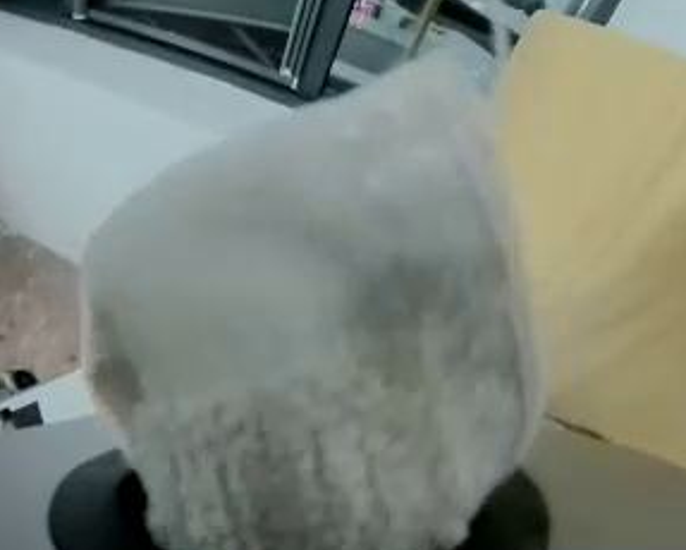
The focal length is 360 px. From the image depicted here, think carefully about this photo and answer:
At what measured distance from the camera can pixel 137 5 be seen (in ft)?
3.00

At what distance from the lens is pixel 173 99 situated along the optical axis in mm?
831

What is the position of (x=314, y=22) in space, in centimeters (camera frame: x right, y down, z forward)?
(-6.5, -65.7, 80.2)

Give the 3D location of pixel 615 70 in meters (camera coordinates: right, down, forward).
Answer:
(0.223, -0.151, 0.226)

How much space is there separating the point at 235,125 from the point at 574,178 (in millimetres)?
822

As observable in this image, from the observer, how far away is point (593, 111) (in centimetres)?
24.8

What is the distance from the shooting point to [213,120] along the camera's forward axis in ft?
2.77

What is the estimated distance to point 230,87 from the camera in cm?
93.1

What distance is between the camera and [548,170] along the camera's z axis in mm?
297

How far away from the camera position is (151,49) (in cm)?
87.3

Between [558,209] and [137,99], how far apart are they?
0.97 metres

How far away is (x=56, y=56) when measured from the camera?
75.5 centimetres

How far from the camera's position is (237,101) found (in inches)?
35.92

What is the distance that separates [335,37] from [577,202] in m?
0.84

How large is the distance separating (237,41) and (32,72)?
2.133 ft

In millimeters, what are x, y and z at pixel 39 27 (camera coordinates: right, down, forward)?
(-1020, -792, 785)
